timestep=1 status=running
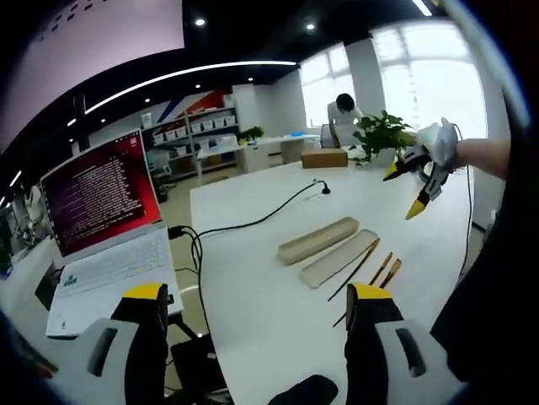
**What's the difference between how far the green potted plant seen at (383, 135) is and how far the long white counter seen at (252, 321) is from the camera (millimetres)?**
615 millimetres

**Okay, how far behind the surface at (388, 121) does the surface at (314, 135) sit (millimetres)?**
2378 millimetres

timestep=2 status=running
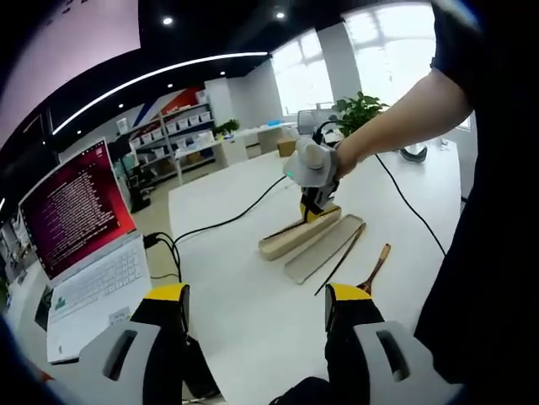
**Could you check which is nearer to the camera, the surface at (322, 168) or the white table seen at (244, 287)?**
the surface at (322, 168)

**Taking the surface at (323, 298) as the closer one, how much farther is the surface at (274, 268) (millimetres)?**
88 millimetres

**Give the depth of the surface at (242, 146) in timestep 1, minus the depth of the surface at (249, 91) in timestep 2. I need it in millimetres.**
-2064 millimetres

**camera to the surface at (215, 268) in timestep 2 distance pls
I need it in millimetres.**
382 millimetres

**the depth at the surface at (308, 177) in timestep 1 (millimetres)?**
920 millimetres

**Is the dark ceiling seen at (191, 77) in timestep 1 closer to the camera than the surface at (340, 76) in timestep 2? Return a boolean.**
false

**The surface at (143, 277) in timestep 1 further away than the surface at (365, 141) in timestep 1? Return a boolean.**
false

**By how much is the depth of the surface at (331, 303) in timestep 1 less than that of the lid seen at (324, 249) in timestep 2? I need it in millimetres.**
90 millimetres

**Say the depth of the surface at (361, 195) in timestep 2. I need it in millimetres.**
511 millimetres

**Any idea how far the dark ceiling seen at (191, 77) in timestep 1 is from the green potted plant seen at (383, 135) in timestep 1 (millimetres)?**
5320 millimetres

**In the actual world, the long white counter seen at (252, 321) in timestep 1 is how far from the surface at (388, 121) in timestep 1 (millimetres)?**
1270 millimetres

